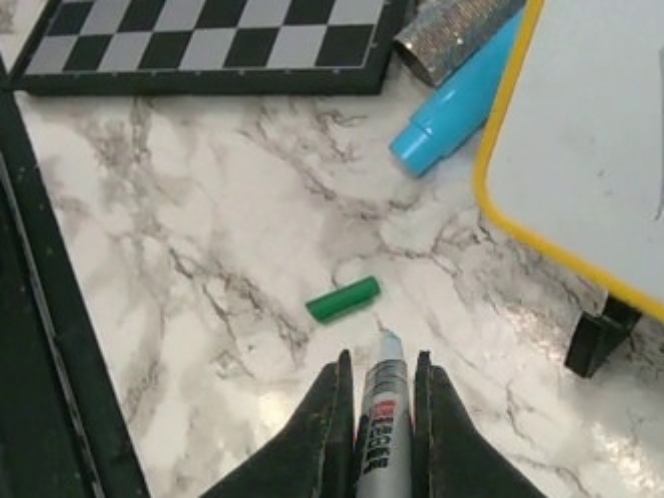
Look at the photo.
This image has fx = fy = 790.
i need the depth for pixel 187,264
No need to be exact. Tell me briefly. The depth is 51 centimeters.
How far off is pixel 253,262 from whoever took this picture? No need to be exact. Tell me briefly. 49 centimeters, roughly.
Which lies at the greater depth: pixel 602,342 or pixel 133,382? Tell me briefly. Pixel 133,382 is further.
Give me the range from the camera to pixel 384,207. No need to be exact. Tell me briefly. Close to 47 centimeters.
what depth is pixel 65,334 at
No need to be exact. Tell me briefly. About 53 centimeters.
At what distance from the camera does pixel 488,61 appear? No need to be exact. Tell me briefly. Estimated at 45 centimeters.
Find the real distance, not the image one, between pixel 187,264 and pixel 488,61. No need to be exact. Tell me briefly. roughly 22 centimeters
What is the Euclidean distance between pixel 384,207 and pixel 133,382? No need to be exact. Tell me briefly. Estimated: 18 centimeters.
